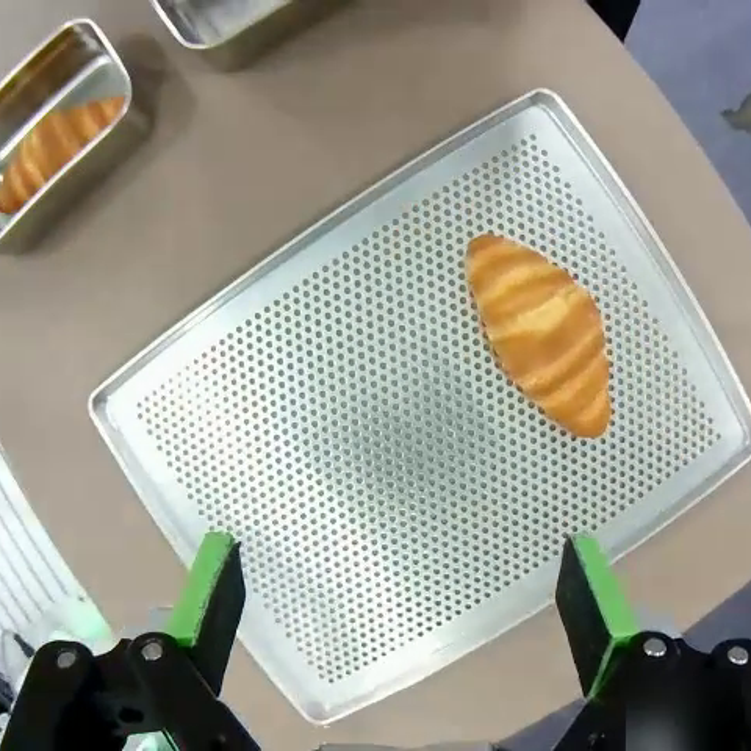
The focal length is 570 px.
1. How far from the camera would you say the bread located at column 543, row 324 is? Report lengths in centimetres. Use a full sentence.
From where the picture was taken, the bread located at column 543, row 324 is about 32.1 cm away.
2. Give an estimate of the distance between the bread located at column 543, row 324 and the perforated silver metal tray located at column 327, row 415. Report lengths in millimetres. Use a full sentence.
The 3D distance between the bread located at column 543, row 324 and the perforated silver metal tray located at column 327, row 415 comes to 155 mm.
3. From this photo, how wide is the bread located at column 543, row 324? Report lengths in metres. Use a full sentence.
A gripper closing on the bread located at column 543, row 324 needs an opening of about 0.066 m.
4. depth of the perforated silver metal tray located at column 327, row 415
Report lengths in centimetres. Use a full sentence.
Seen from the camera, the perforated silver metal tray located at column 327, row 415 lies at a depth of 38.1 cm.
